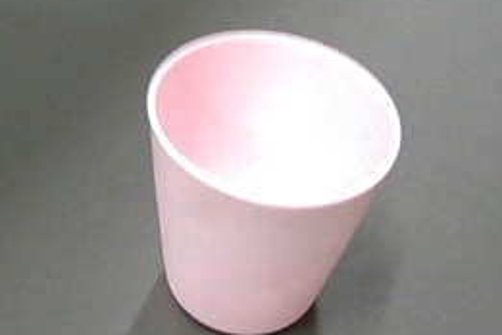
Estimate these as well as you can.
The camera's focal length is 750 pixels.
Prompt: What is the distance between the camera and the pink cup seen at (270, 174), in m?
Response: 0.269

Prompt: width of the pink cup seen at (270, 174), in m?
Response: 0.069

